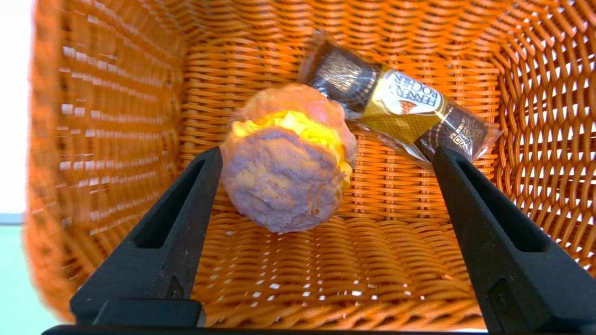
the round bun at [287, 163] width (m) = 0.072
the round bun at [287, 163] depth value (m) = 0.149
